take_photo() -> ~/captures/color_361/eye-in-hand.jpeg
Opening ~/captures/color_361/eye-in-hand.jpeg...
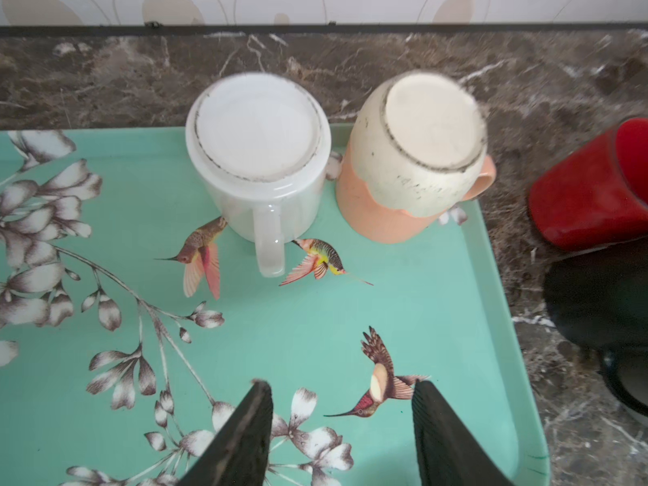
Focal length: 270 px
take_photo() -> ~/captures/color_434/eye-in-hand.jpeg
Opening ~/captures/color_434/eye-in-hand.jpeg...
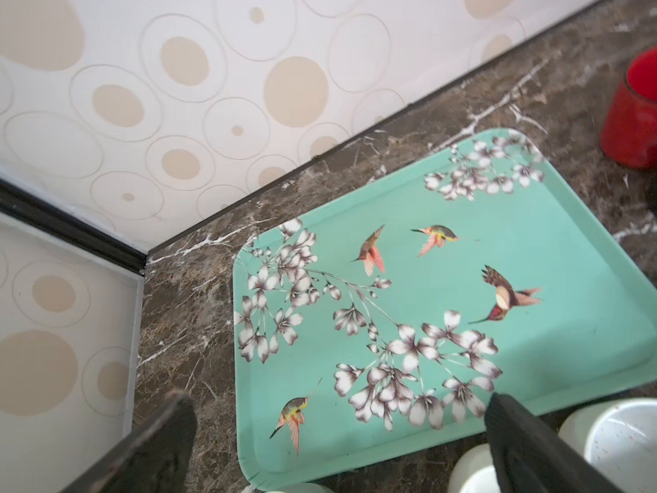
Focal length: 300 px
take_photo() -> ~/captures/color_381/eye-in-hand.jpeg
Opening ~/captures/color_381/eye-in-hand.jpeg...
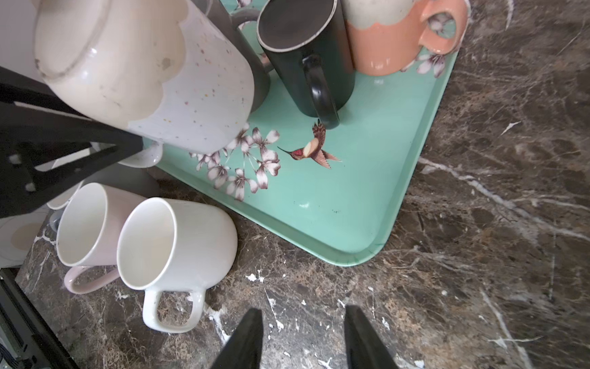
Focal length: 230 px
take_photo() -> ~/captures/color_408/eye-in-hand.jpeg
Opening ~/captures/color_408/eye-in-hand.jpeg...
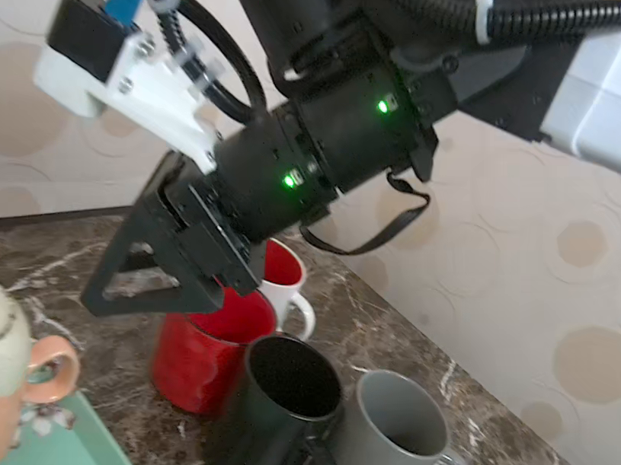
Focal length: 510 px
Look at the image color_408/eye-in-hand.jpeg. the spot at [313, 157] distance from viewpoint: 10.7 inches.
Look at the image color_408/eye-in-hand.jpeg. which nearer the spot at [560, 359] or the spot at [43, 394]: The spot at [43, 394].
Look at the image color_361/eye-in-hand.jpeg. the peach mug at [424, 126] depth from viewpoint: 6.1 inches.
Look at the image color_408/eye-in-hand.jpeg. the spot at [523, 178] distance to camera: 27.1 inches.
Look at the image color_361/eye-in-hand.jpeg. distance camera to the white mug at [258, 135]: 6.2 inches.
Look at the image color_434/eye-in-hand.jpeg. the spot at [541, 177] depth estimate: 13.8 inches.
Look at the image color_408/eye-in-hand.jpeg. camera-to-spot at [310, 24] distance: 10.1 inches.
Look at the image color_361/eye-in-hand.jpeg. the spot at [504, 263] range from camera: 9.7 inches.
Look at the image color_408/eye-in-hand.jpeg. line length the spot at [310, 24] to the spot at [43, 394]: 11.3 inches.
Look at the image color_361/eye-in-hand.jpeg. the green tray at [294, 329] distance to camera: 8.2 inches.
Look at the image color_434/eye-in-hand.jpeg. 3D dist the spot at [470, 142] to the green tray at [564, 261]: 7.3 inches.
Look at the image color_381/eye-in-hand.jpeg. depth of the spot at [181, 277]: 8.6 inches.
